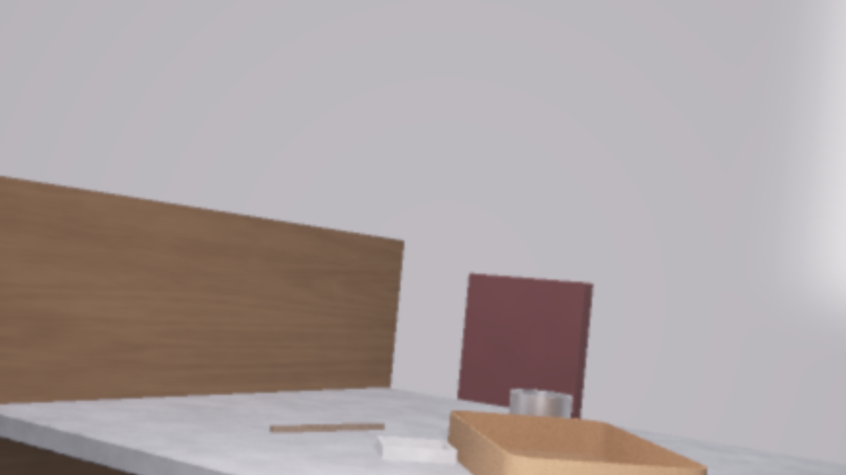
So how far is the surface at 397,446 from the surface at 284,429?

About 19.6cm

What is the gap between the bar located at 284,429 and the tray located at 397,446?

About 12.3cm

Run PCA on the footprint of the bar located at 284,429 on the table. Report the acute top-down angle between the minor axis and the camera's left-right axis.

About 49 deg

